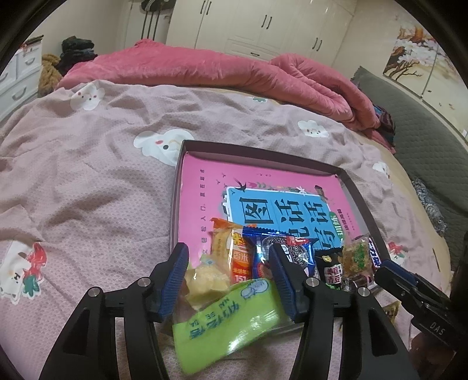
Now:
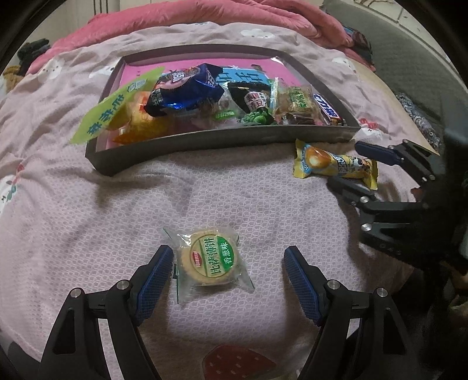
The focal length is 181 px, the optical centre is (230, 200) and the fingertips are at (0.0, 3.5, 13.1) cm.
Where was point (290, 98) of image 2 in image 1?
[354, 257]
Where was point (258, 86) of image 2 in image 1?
[335, 252]
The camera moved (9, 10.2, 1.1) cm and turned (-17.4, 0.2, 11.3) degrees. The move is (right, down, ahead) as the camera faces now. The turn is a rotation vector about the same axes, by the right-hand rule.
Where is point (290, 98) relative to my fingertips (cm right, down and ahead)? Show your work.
In image 1: (354, 257)
Lens distortion: too large to triangulate
Depth ≈ 17.4 cm
Right of the camera ≈ 6.8 cm
Down from the camera ≈ -11.6 cm
From the fingertips = (right, down, depth) - fingertips = (6.8, -11.6, 17.4) - (0.0, 3.5, 13.1) = (6.8, -15.1, 4.3) cm
Is that point where the fingertips would close? no
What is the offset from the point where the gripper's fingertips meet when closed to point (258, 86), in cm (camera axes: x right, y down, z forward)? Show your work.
In image 1: (335, 252)
Lens distortion: too large to triangulate
Depth ≈ 16.4 cm
Right of the camera ≈ 3.0 cm
Down from the camera ≈ -12.1 cm
From the fingertips = (right, down, depth) - fingertips = (3.0, -12.1, 16.4) - (0.0, 3.5, 13.1) = (3.0, -15.6, 3.3) cm
Is that point where the fingertips would close? no
